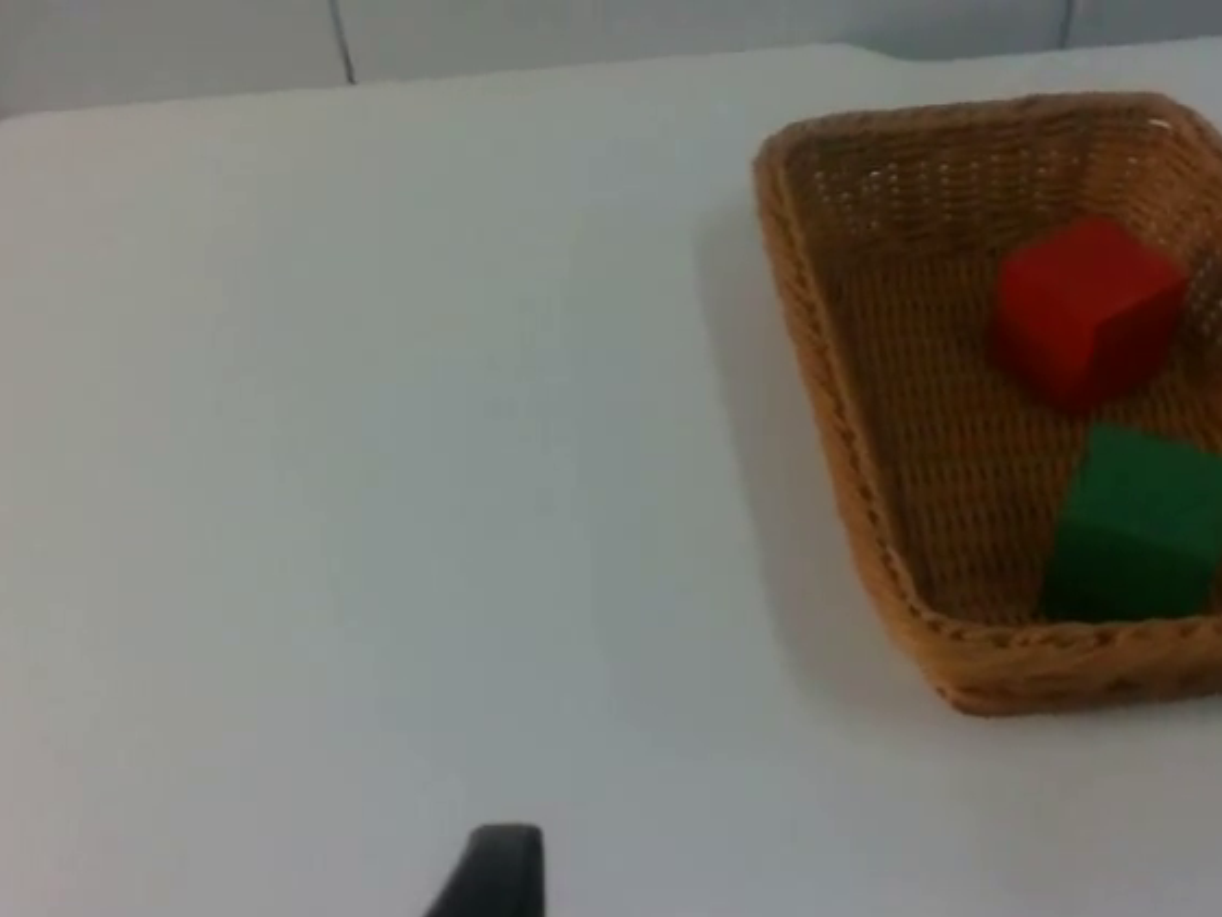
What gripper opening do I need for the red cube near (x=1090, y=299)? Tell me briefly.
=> Edge to edge, the red cube near (x=1090, y=299) spans 7.7 cm.
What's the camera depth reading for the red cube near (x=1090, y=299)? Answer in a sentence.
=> The range from the camera to the red cube near (x=1090, y=299) is 50.2 cm.
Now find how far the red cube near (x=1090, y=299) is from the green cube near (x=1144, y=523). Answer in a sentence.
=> A straight line from the green cube near (x=1144, y=523) to the red cube near (x=1090, y=299) would be 11.4 cm long.
